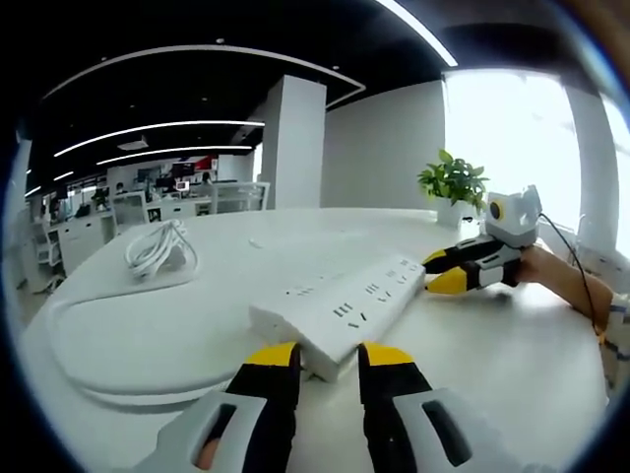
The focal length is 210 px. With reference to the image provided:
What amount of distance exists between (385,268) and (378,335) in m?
0.094

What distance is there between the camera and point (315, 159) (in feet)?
9.600

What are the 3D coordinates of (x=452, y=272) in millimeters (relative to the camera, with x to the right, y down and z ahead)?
(144, 28, 201)

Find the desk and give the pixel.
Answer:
(513,365)

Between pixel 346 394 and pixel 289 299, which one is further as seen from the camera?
pixel 289 299

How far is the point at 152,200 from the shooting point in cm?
156.6

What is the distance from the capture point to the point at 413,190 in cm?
242.0

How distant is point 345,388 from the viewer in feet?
0.351

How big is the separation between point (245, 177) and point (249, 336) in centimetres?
570.0

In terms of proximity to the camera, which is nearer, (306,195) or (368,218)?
(368,218)

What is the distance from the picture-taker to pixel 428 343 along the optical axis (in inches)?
5.71

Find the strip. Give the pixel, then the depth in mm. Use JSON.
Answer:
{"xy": [347, 304], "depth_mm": 145}

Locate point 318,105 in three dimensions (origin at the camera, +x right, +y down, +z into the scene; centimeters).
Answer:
(-8.7, -215.7, 265.3)

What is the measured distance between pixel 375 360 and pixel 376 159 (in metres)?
3.149

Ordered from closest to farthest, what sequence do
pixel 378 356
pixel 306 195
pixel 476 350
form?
pixel 378 356, pixel 476 350, pixel 306 195

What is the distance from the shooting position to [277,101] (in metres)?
2.448

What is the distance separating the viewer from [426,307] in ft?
0.645

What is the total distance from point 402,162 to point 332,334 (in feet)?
9.345

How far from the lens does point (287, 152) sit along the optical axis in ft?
8.758
